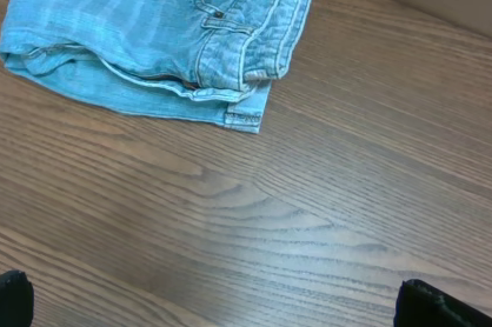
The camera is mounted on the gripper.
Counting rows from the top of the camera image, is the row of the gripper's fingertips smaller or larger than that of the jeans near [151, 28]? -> larger
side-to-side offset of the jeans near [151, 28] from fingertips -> left 6cm
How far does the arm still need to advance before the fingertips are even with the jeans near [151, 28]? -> 28cm
